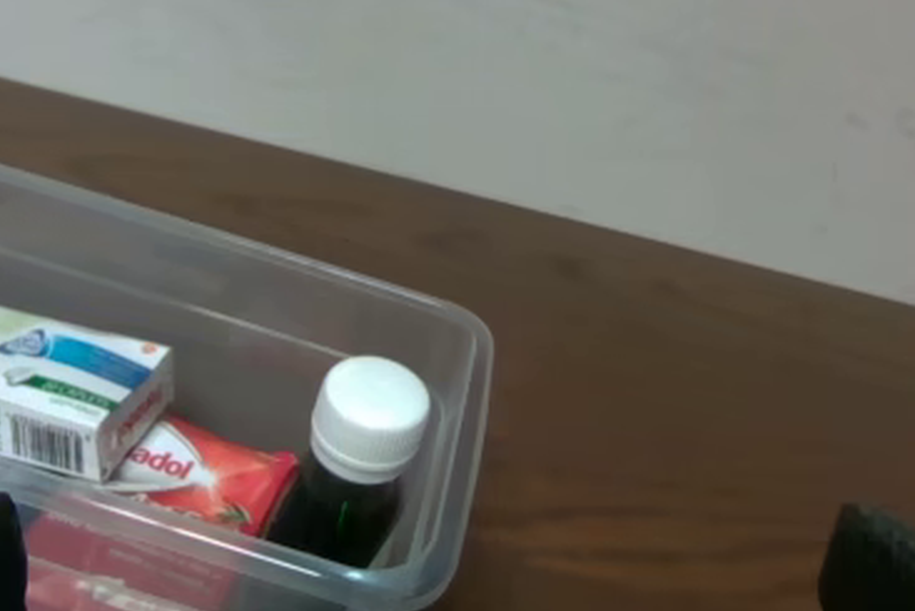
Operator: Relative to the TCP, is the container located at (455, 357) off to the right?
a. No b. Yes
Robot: b.
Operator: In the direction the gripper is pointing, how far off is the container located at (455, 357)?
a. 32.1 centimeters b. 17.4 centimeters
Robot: b.
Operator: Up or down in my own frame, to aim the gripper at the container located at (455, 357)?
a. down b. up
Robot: a.
